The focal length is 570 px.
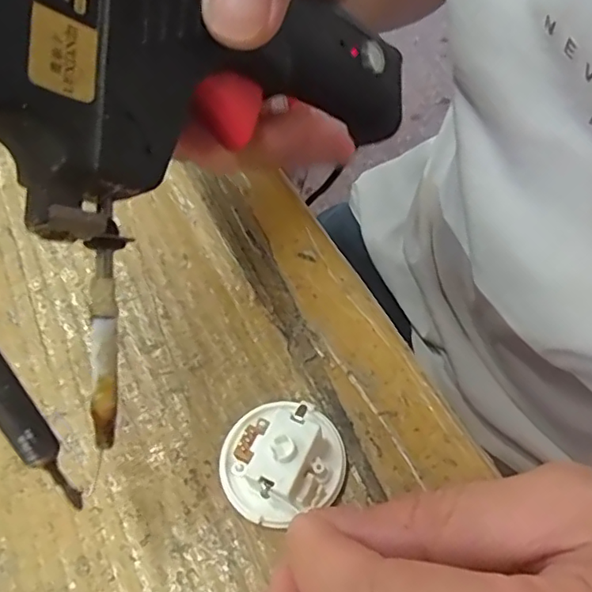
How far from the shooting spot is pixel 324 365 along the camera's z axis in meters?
0.200

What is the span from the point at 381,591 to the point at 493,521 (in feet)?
0.144

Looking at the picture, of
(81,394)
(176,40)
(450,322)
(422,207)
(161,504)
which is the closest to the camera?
(176,40)

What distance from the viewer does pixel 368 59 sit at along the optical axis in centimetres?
20.0

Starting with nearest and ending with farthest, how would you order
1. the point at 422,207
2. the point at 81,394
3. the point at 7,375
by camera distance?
1. the point at 7,375
2. the point at 81,394
3. the point at 422,207

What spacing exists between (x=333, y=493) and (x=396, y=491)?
0.020 meters

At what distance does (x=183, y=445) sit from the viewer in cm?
18.7

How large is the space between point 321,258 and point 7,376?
0.132 m

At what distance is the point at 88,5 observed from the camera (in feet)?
0.410

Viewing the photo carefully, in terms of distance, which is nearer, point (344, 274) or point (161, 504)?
point (161, 504)

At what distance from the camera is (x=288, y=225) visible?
0.236 metres

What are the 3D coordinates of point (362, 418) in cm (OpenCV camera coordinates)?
(2.2, 4.1, 18.9)

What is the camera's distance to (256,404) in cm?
19.4

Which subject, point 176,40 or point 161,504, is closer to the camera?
point 176,40

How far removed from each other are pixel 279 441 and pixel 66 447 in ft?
0.243

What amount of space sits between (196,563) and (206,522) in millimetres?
11

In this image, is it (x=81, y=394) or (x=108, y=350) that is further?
(x=81, y=394)

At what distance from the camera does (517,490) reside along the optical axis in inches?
5.57

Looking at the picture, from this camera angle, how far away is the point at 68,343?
210mm

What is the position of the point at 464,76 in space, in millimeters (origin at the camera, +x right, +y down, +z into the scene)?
(83, -108, 280)

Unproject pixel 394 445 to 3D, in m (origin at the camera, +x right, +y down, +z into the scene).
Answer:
(0.032, 0.048, 0.184)

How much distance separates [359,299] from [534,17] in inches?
5.73

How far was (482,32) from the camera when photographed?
10.41 inches
